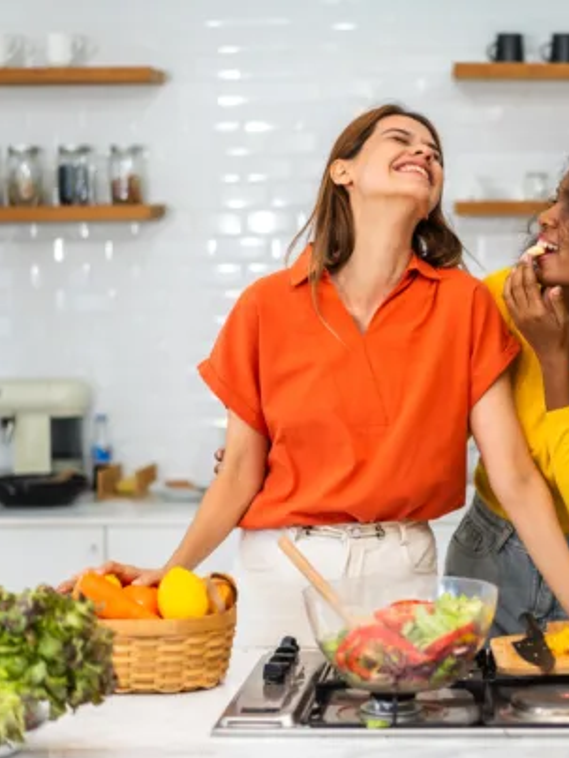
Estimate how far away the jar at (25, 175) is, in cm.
498.0
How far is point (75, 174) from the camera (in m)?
4.930
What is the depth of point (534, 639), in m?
2.308
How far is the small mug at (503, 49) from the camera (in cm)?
498.0
